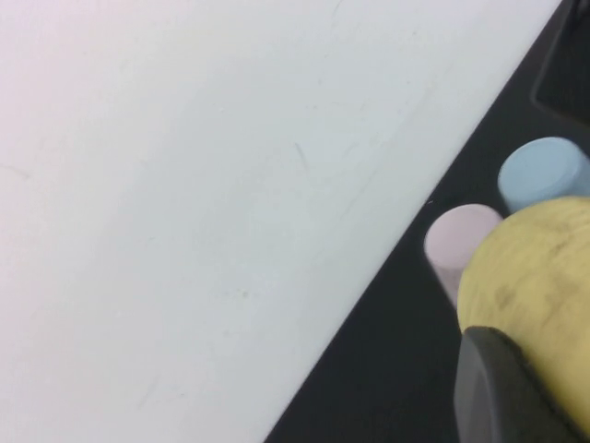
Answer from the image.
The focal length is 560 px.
(1) what is distance of the point at (216,54) to the camera
Solution: 18.4in
(2) What's the depth of the point at (329,135) in this frame?
Solution: 23.3in
(3) Please report the distance between the lens and the point at (125,349).
Solution: 19.7in
(4) depth of the point at (509,345)
Solution: 4.1in
(5) What's the range from the camera to the point at (5,162)?
Solution: 15.3in
(6) So how far away from us is the point at (76,404) in this picture?
Solution: 19.0in
